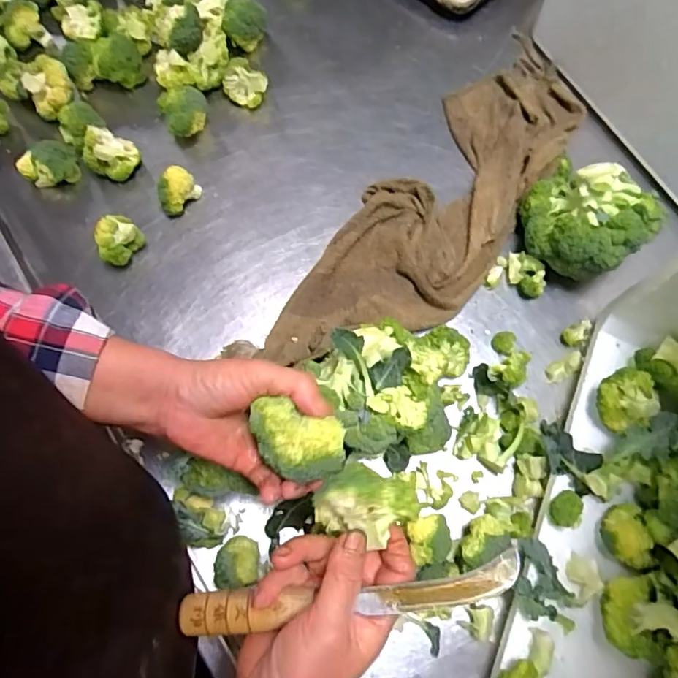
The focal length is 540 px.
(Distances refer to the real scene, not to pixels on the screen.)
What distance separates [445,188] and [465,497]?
0.337 meters

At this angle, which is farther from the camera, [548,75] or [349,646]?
[548,75]

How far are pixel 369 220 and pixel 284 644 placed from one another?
414 mm

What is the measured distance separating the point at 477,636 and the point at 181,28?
670mm

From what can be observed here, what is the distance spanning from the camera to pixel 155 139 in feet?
2.007

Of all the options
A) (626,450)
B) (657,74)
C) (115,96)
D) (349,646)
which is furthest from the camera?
(115,96)

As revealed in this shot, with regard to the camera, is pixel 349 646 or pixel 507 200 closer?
pixel 349 646

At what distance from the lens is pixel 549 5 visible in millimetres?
641

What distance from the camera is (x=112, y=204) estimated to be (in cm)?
59.0

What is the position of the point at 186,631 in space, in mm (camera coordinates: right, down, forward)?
(-91, 176, 323)

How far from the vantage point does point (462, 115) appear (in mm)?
635

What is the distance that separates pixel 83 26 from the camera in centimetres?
62.3

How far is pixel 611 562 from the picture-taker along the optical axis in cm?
45.9

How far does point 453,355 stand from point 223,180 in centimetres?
31.8

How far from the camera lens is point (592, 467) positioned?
47.8 cm

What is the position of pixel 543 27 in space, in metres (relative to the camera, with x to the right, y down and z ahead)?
(0.249, -0.380, 0.656)

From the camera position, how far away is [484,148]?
2.063 ft

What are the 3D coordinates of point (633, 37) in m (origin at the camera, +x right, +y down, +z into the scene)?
(0.316, -0.323, 0.576)

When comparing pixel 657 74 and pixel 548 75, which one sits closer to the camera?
pixel 657 74

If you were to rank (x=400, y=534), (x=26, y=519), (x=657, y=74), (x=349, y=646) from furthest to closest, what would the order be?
(x=657, y=74), (x=400, y=534), (x=349, y=646), (x=26, y=519)

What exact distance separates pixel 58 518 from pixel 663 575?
0.437 meters

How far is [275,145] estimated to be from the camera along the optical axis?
62.2 centimetres

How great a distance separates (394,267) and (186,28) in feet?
1.137
